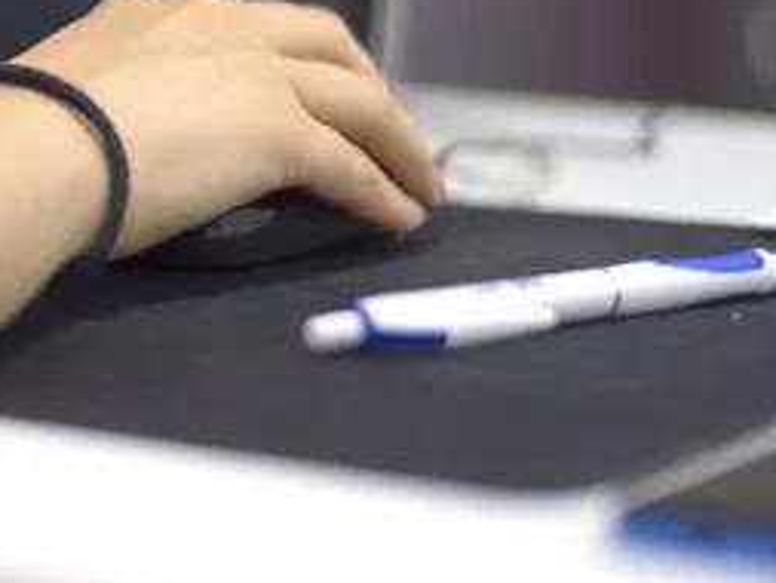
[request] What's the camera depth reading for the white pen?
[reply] about 85.6 cm
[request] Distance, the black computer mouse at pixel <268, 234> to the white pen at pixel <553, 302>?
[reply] about 11.0 cm
